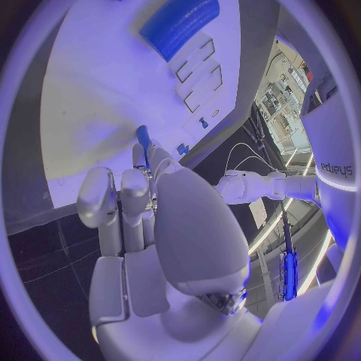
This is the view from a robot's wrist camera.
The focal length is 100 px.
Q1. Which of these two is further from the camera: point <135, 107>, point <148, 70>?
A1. I think point <135, 107>.

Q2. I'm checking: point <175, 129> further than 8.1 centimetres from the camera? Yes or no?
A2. yes

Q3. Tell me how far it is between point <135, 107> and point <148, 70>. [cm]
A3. That's roughly 4.0 centimetres.

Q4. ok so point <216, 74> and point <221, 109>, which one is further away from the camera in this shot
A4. My answer is point <221, 109>.

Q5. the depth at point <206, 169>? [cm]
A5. Around 78.1 centimetres.

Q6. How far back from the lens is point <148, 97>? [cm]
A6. About 10.9 centimetres from the camera.

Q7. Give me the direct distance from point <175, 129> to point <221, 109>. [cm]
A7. Straight line: 15.5 centimetres.

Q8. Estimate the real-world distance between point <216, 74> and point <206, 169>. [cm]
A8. It's about 69.7 centimetres.

